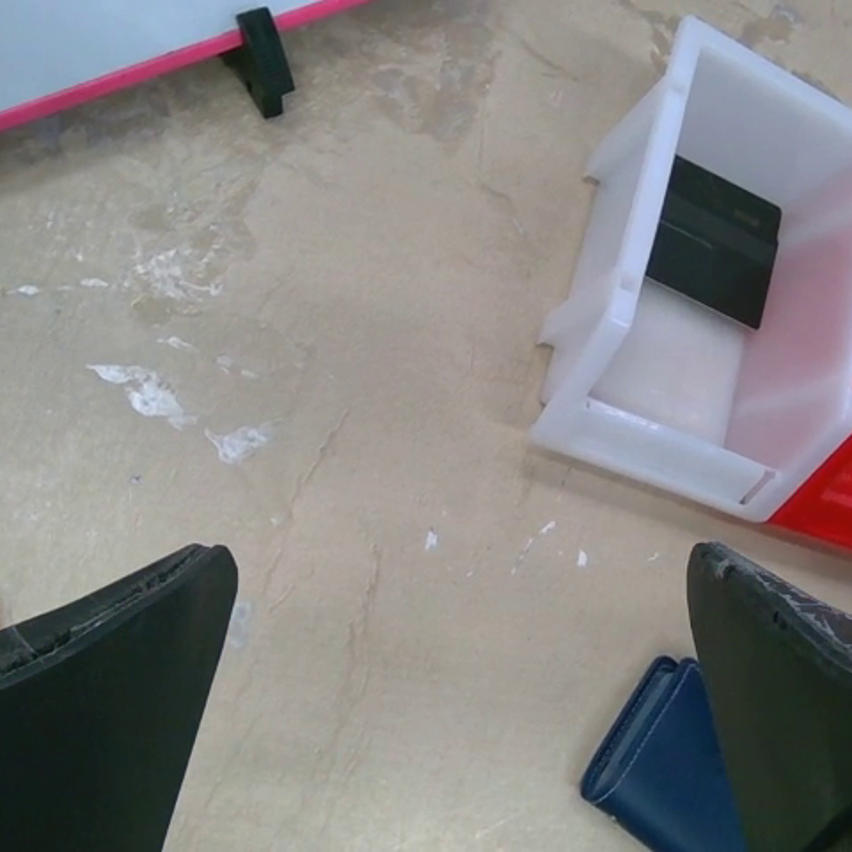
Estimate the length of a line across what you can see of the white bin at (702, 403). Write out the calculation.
Actual size ≈ 18.6 cm
Edges: (668, 489), (786, 72)
Size in pixels = √((786 - 668)² + (489 - 72)²) = 433 px
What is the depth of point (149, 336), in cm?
29.7
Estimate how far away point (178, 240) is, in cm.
30.5
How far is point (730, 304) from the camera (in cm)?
37.6
